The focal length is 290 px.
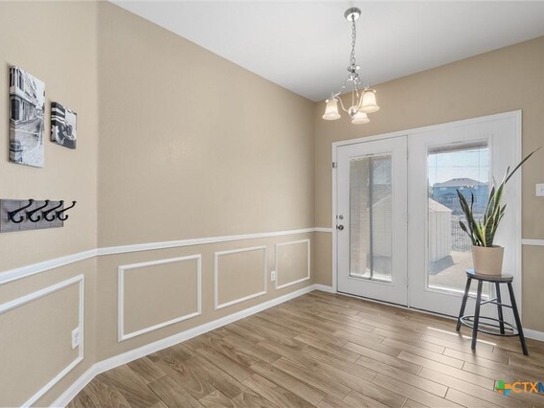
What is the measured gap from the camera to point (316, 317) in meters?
3.05

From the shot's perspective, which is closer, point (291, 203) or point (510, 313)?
point (510, 313)

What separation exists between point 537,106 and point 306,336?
114 inches

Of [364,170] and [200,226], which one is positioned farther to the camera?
[364,170]

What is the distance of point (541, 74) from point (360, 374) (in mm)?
2956

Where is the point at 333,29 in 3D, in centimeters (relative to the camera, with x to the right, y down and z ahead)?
(52, -147, 241)

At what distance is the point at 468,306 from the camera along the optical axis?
2892 millimetres

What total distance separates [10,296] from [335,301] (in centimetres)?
311

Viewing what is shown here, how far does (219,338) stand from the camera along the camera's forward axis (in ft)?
8.41

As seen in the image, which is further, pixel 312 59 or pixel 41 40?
pixel 312 59

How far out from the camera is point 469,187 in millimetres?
2884

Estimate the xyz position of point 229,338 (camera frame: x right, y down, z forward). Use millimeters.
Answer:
(-385, 1209, 2564)

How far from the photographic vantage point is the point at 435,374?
6.53 feet

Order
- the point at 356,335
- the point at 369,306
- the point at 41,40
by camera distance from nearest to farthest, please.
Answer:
1. the point at 41,40
2. the point at 356,335
3. the point at 369,306

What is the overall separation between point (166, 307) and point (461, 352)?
2.43 meters

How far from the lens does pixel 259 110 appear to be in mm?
3300

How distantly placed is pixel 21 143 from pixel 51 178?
282 millimetres

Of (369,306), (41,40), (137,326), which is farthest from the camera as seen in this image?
(369,306)

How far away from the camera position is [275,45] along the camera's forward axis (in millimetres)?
2668

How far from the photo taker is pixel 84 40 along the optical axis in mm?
1901

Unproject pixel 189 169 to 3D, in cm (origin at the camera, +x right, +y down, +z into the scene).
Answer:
(-75, -32, 257)

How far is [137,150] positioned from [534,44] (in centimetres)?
354

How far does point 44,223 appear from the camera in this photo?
1546 mm
